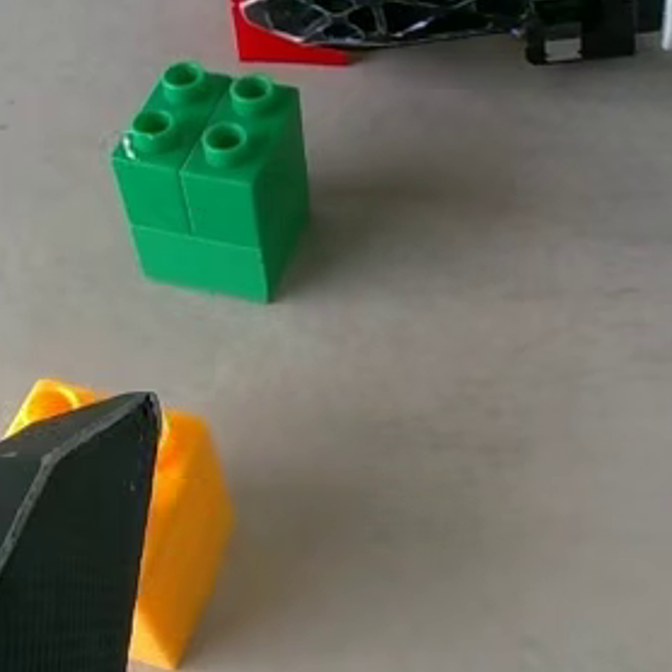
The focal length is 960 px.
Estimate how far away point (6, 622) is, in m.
0.07
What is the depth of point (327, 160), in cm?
24.4
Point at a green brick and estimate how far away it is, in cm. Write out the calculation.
Pixel: (158, 143)
Endpoints: (141, 226), (185, 62)
Size in the image = sqrt((185 - 141)^2 + (226 - 62)^2) = 170 px
Physical size: about 3.7 cm
Depth = focal length * physical size / size in the image = 960 * 3.7 / 170 = 20.9 cm
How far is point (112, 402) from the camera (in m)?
0.10
